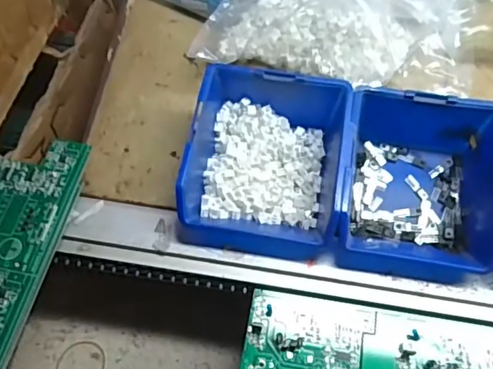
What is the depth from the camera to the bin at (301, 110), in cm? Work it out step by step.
Opposite edges: (278, 71), (249, 253)
Real size parallel to the image plane ≈ 14.5 cm
Size in the image = √((278 − 249)² + (253 − 71)²) = 184 px
Focal length ≈ 510 px
Distance from the camera = focal length × real size ÷ size in the image = 510 × 14.5 ÷ 184 = 40.2 cm
